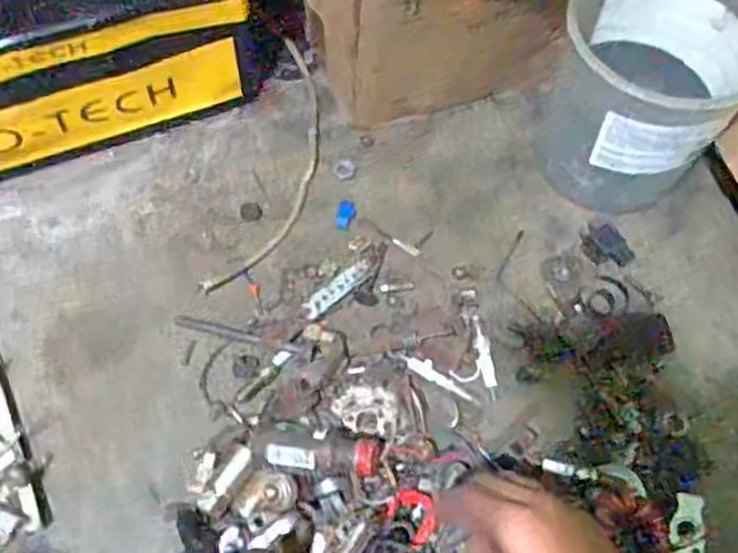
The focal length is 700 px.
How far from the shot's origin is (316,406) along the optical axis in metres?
0.575

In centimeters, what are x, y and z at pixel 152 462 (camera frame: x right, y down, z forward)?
(-17.7, 15.2, 56.4)

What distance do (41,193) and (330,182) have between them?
28.6cm

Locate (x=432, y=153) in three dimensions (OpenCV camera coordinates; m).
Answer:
(0.065, -0.127, 0.725)

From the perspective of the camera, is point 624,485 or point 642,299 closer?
point 624,485

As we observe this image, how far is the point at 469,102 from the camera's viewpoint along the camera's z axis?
74.7 centimetres

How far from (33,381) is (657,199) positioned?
0.593m

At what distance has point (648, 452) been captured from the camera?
560 mm

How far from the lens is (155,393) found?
590 mm

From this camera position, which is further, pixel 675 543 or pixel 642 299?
pixel 642 299

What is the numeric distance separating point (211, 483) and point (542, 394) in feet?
0.923

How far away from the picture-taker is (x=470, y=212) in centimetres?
70.1

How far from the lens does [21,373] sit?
1.915 feet

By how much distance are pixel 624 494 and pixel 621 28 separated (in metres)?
0.422

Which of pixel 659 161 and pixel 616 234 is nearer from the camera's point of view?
pixel 659 161

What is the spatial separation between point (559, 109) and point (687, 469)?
0.366 meters

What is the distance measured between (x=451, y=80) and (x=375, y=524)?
443 millimetres

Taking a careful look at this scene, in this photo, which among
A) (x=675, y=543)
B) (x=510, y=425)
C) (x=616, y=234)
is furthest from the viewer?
(x=616, y=234)

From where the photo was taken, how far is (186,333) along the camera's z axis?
618 mm

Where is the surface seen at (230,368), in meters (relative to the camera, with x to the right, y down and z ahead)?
(-0.120, 0.079, 0.600)

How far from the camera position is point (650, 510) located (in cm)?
52.9

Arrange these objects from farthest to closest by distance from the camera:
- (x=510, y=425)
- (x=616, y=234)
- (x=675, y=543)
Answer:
(x=616, y=234)
(x=510, y=425)
(x=675, y=543)

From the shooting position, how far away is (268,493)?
0.523m
